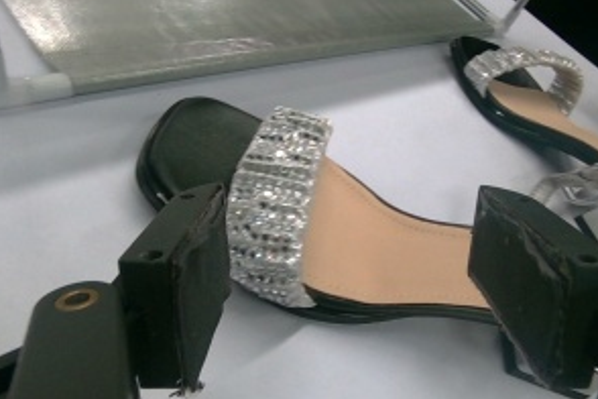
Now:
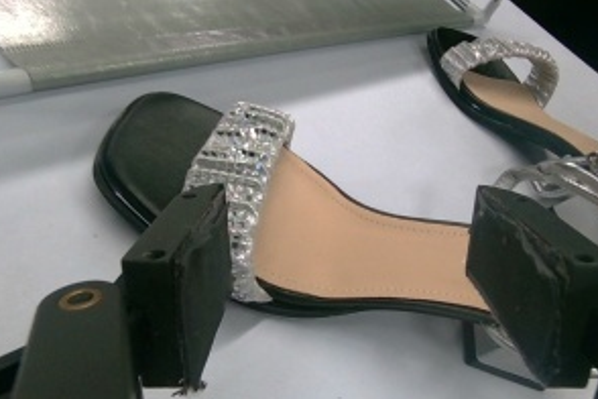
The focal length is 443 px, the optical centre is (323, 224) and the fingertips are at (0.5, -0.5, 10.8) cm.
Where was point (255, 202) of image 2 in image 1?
[303, 206]
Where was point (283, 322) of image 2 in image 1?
[326, 327]
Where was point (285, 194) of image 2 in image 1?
[325, 198]
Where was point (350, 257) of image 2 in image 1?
[393, 263]
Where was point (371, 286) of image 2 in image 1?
[415, 292]
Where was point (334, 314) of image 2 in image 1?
[377, 320]
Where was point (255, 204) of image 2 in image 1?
[303, 208]
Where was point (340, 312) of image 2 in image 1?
[383, 318]
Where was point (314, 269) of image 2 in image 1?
[358, 275]
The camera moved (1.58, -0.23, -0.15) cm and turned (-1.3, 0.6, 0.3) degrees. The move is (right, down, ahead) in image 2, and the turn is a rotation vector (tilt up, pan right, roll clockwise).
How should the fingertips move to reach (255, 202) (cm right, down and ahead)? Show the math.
Same point in image 1: (303, 206)
Lens distortion: small
Without the rotation = (303, 206) rotated by (1.3, -0.6, -0.3) degrees = (298, 196)
Disparity in x = 298 - 255 = 43 px
Pixels from centre = 298 - 323 = -25 px
Depth = (focal length * move right - pixels from centre * move ahead) / disparity = (443 * 1.58 - (-25) * (-0.15)) / 43 = (699.94 - 3.75) / 43 = 696.19 / 43 = 16.2 cm
Right of the camera = (x - centre x) * depth / focal length = (255 - 323) * 16.2 / 443 = -2.5 cm
Down from the camera = (y - centre y) * depth / focal length = (202 - 224) * 16.2 / 443 = -0.8 cm
From the fingertips = (right, down, depth) - fingertips = (-2.5, -0.8, 16.2) - (0.5, -0.5, 10.8) = (-3.0, -0.3, 5.4) cm
Between the fingers? no
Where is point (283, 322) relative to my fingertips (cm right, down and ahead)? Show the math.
Same point in image 1: (326, 327)
Lens distortion: small
Without the rotation = (326, 327) rotated by (1.3, -0.6, -0.3) degrees = (322, 316)
Disparity in x = 322 - 283 = 39 px
Pixels from centre = 322 - 323 = -1 px
Depth = (focal length * move right - pixels from centre * move ahead) / disparity = (443 * 1.58 - (-1) * (-0.15)) / 39 = (699.94 - 0.15) / 39 = 699.79 / 39 = 17.9 cm
Right of the camera = (x - centre x) * depth / focal length = (283 - 323) * 17.9 / 443 = -1.6 cm
Down from the camera = (y - centre y) * depth / focal length = (322 - 224) * 17.9 / 443 = 4.0 cm
From the fingertips = (right, down, depth) - fingertips = (-1.6, 4.0, 17.9) - (0.5, -0.5, 10.8) = (-2.1, 4.5, 7.1) cm
Between the fingers? no
